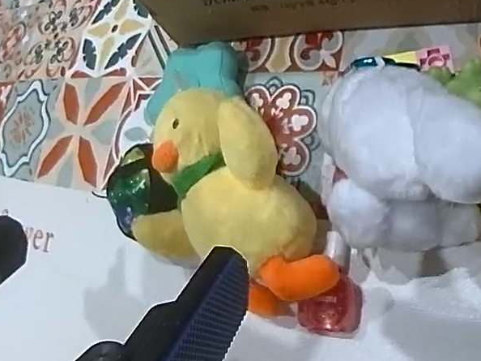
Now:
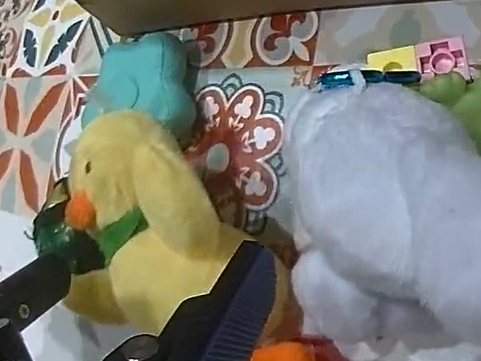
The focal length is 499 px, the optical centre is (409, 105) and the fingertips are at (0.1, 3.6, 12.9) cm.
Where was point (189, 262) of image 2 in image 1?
[250, 191]
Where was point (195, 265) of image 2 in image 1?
[253, 194]
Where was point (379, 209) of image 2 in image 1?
[393, 133]
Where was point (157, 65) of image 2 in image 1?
[216, 65]
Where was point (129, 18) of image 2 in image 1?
[190, 31]
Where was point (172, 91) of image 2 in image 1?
[228, 85]
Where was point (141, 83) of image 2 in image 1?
[202, 79]
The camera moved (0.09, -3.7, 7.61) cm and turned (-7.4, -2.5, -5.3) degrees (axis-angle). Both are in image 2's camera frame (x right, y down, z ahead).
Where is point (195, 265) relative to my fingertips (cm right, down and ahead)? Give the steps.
Same point in image 1: (253, 194)
Lens distortion: too large to triangulate
Depth ≈ 14.9 cm
Right of the camera ≈ -7.1 cm
Down from the camera ≈ 5.3 cm
From the fingertips = (right, down, depth) − fingertips = (-7.1, 5.3, 14.9) − (0.1, 3.6, 12.9) = (-7.2, 1.7, 2.0) cm
Between the fingers? no
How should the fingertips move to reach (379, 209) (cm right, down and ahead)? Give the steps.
Same point in image 1: (393, 133)
Lens distortion: small
Corrected for the turn = (393, 133) rotated by (7.4, 2.5, 5.3) degrees = (415, 68)
Shift in y = 68 − 209 = -141 px
Pixels from centre = 68 − 105 = -37 px
Depth = (focal length × move down − pixels from centre × move ahead) ÷ shift = (499 × (-3.7) − (-37) × 7.61) ÷ (-141) = (-1846.3 − (-281.57)) ÷ (-141) = -1564.73 ÷ (-141) = 11.1 cm
Right of the camera = (x − centre x) × depth ÷ focal length = (379 − 409) × 11.1 ÷ 499 = -0.7 cm
Down from the camera = (y − centre y) × depth ÷ focal length = (209 − 105) × 11.1 ÷ 499 = 2.3 cm
From the fingertips = (right, down, depth) − fingertips = (-0.7, 2.3, 11.1) − (0.1, 3.6, 12.9) = (-0.8, -1.3, -1.8) cm
Between the fingers? maybe
